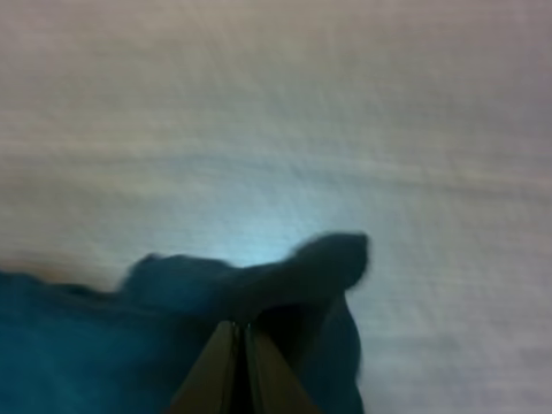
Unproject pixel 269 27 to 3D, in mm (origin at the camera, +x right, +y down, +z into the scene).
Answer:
(-5, -126, 260)

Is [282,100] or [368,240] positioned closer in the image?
[368,240]

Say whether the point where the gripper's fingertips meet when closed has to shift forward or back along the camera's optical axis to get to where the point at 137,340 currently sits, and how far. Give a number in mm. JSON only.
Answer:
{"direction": "forward", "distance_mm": 103}

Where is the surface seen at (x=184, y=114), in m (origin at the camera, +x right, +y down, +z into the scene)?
(-0.060, -0.060, 0.238)

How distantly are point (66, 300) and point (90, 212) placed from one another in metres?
0.05

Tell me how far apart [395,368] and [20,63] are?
0.31 m

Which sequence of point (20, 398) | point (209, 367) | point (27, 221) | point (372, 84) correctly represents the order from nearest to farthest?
point (209, 367)
point (20, 398)
point (27, 221)
point (372, 84)

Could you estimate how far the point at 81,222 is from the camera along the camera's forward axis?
215mm

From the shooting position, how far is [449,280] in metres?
0.21

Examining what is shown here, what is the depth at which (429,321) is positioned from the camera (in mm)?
208

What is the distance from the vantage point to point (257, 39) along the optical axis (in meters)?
0.26

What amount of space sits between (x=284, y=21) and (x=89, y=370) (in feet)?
0.83

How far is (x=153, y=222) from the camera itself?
0.712 ft

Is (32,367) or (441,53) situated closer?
(32,367)

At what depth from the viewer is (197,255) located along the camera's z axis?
21.2cm

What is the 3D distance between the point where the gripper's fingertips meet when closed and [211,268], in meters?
0.12

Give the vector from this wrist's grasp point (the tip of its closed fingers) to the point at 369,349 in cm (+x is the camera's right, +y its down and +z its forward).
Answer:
(5.8, 4.1, 10.8)

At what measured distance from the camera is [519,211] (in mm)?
227

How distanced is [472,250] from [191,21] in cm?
23.5

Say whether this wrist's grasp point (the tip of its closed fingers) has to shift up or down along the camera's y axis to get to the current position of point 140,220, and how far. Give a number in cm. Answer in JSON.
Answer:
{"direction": "up", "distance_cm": 2.6}

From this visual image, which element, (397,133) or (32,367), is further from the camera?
(397,133)

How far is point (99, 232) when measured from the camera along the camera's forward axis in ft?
0.70

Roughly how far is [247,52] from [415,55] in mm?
112

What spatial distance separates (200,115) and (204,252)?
90 millimetres

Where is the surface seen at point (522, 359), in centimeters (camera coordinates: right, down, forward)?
(12.6, 7.9, 20.4)

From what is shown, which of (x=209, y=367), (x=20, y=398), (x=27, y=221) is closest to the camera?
(x=209, y=367)

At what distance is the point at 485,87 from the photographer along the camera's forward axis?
0.823 ft
